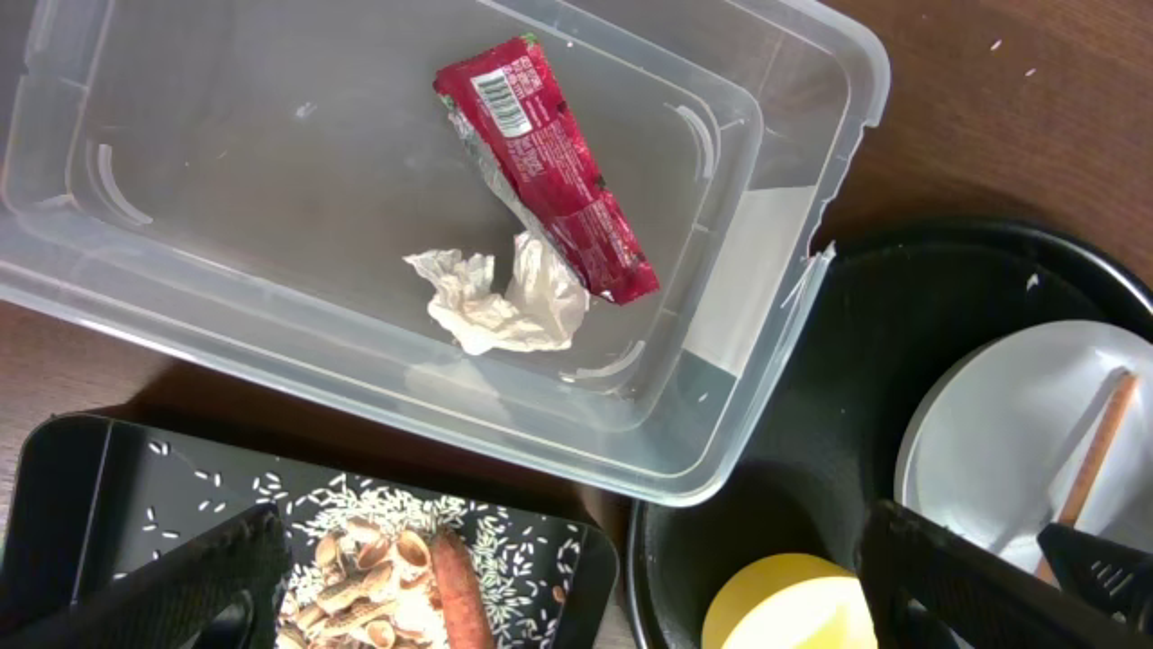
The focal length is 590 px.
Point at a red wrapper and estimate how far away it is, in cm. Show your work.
Location: (498, 89)
Edge pixels: (480, 54), (604, 299)
Span in pixels = sqrt((604 - 480)^2 + (299 - 54)^2) = 275 px
Real span ≈ 12.8 cm
Distance from the camera = focal length * real span / span in pixels = 590 * 12.8 / 275 = 27.5 cm
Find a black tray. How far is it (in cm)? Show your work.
Location: (930, 291)
Edge pixels: (627, 571), (1067, 239)
Span in pixels = sqrt((1067 - 627)^2 + (571 - 239)^2) = 551 px
Real span ≈ 31.0 cm
Distance from the camera = focal length * real span / span in pixels = 590 * 31.0 / 551 = 33.2 cm
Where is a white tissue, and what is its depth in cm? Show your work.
Location: (523, 321)
Edge pixels: (429, 313), (581, 283)
Span in pixels = sqrt((581 - 429)^2 + (313 - 283)^2) = 155 px
Real span ≈ 7.4 cm
Distance from the camera = focal length * real span / span in pixels = 590 * 7.4 / 155 = 28.2 cm
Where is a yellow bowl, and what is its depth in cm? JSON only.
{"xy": [789, 603], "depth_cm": 30.3}
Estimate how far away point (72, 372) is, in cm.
28.4
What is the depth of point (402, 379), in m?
0.282
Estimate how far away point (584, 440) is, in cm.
27.0
